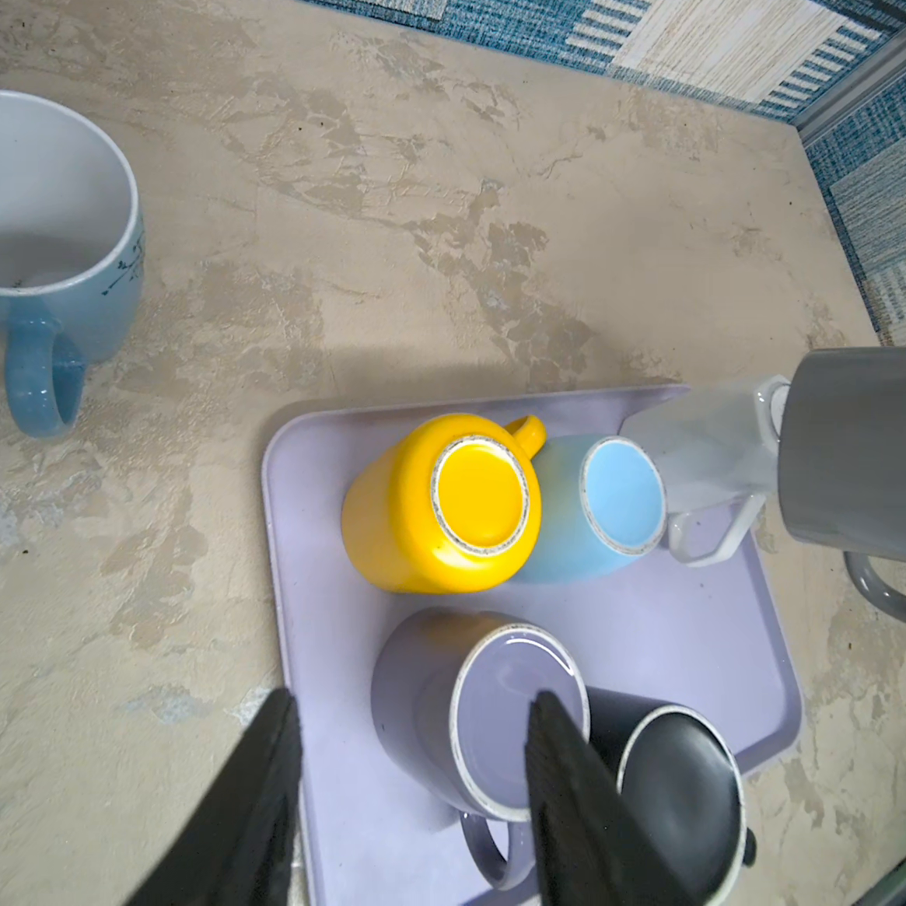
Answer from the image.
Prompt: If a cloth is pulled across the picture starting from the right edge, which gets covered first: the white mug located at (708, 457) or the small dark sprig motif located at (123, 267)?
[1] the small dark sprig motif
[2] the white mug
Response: [2]

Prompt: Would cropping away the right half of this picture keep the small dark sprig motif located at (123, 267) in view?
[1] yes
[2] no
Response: [1]

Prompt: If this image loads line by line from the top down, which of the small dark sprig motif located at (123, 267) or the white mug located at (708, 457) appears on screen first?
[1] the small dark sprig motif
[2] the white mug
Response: [1]

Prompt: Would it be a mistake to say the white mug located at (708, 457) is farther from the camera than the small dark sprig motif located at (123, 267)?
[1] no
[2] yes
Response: [1]

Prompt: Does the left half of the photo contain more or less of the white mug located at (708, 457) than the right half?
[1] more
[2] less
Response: [2]

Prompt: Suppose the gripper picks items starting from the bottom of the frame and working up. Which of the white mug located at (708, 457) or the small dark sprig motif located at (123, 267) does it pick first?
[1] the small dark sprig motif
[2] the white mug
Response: [2]

